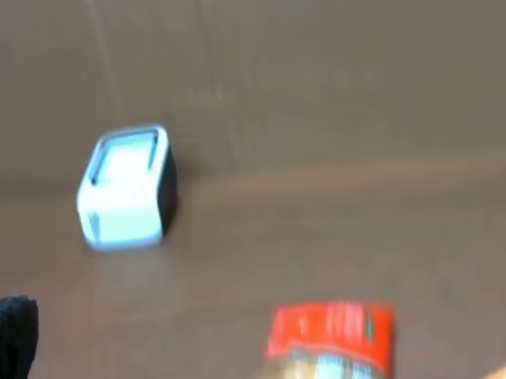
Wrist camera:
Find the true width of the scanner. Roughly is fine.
11 centimetres.

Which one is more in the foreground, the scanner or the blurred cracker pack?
The blurred cracker pack.

